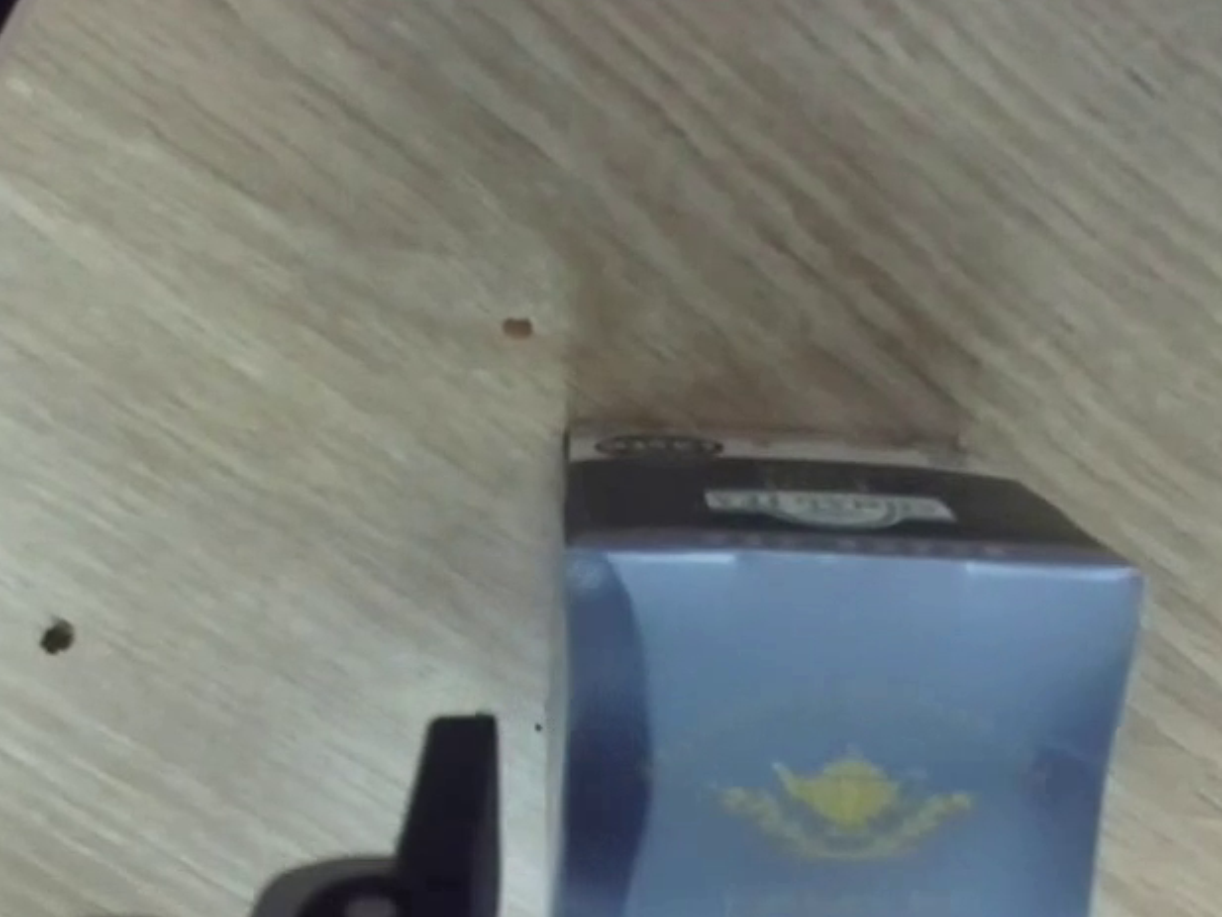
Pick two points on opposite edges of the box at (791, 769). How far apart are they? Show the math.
True size ≈ 5.8 cm
Edges: (563, 756), (1104, 788)
Size in the image = √((1104 - 563)² + (788 - 756)²) = 542 px
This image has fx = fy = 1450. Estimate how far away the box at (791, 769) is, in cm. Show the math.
Distance from the camera = focal length · true size / size in the image = 1450 · 5.8 / 542 = 15.5 cm
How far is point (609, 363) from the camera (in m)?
0.225
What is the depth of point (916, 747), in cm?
15.2
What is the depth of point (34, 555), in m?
0.233
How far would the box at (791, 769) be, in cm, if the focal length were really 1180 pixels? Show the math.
Distance from the camera = focal length · true size / size in the image = 1180 · 5.8 / 542 = 12.6 cm
